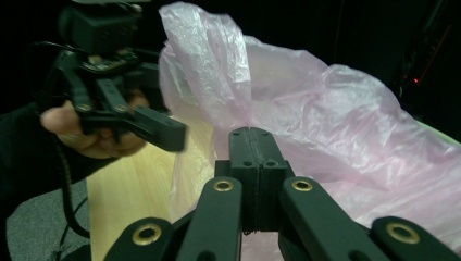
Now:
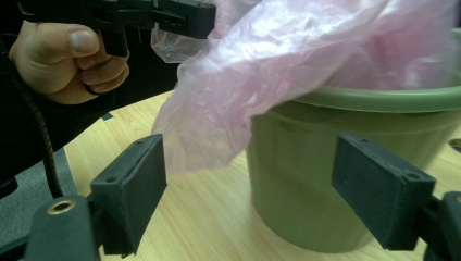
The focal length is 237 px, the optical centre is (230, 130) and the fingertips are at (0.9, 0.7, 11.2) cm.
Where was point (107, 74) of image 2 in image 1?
[121, 144]
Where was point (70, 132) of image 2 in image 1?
[87, 171]
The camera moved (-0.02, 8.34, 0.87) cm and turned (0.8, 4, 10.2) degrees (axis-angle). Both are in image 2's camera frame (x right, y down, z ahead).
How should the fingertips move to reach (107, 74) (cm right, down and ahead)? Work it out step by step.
Match in image 1: (121, 144)
Lens distortion: small
Corrected for the turn = (121, 144) rotated by (-0.8, -4, -10.2) degrees = (105, 169)
Parallax in y = 169 − 74 = 95 px
Pixels from centre = 169 − 130 = 39 px
Depth = (focal length × move down − pixels from centre × move ahead) / parallax = (237 × 8.34 − 39 × 0.87) / 95 = (1976.58 − 33.93) / 95 = 1942.65 / 95 = 20.4 cm
Right of the camera = (x − centre x) × depth / focal length = (107 − 230) × 20.4 / 237 = -10.6 cm
Down from the camera = (y − centre y) × depth / focal length = (74 − 130) × 20.4 / 237 = -4.8 cm
From the fingertips = (right, down, depth) − fingertips = (-10.6, -4.8, 20.4) − (0.9, 0.7, 11.2) = (-11.5, -5.5, 9.2) cm
Between the fingers? no
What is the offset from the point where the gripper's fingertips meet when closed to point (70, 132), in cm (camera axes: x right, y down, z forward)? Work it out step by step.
Match in image 1: (87, 171)
Lens distortion: small
Corrected for the turn = (87, 171) rotated by (-0.8, -4, -10.2) degrees = (73, 204)
Parallax in y = 204 − 132 = 72 px
Pixels from centre = 204 − 130 = 74 px
Depth = (focal length × move down − pixels from centre × move ahead) / parallax = (237 × 8.34 − 74 × 0.87) / 72 = (1976.58 − 64.38) / 72 = 1912.2 / 72 = 26.6 cm
Right of the camera ≈ -18.1 cm
Down from the camera ≈ 0.2 cm
From the fingertips = (right, down, depth) − fingertips = (-18.1, 0.2, 26.6) − (0.9, 0.7, 11.2) = (-19.0, -0.5, 15.4) cm
Between the fingers? no
